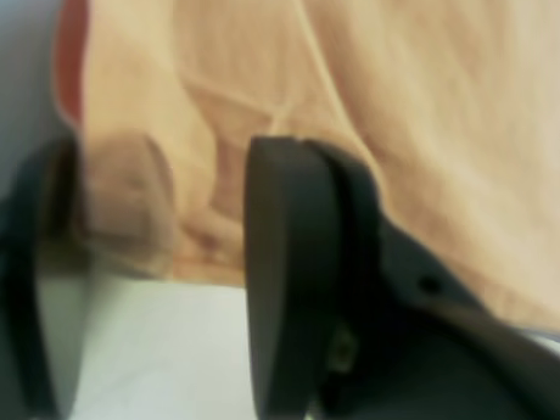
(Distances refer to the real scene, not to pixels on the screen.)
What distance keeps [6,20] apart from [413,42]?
0.310ft

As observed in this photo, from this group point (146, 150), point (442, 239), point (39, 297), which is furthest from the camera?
point (442, 239)

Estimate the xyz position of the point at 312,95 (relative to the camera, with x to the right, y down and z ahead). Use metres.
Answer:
(0.006, -0.023, 0.135)

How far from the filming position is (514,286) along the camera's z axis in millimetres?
183

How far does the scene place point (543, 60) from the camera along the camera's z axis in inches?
7.57

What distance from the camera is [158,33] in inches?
4.56

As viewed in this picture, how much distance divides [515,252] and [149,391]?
0.356 ft

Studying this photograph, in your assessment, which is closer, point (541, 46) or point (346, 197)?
point (346, 197)

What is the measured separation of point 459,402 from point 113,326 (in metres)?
0.07

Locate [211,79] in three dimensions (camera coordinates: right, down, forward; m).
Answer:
(-0.013, -0.024, 0.122)

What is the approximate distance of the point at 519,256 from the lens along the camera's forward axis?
7.28 inches

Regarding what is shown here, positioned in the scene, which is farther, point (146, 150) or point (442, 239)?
point (442, 239)

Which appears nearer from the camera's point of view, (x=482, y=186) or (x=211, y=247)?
(x=211, y=247)

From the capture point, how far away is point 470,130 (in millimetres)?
174

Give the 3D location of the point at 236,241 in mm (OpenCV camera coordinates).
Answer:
(-8, 6, 124)

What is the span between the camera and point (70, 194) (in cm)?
9.8

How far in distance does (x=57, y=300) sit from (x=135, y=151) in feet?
0.10

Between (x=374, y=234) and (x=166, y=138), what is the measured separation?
4.3cm

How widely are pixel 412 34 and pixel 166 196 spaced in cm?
8.0

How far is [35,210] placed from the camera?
8.3 centimetres

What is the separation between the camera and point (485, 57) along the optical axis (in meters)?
0.18

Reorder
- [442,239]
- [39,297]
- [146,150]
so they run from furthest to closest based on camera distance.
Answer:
1. [442,239]
2. [146,150]
3. [39,297]

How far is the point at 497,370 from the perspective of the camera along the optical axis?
2.83 inches
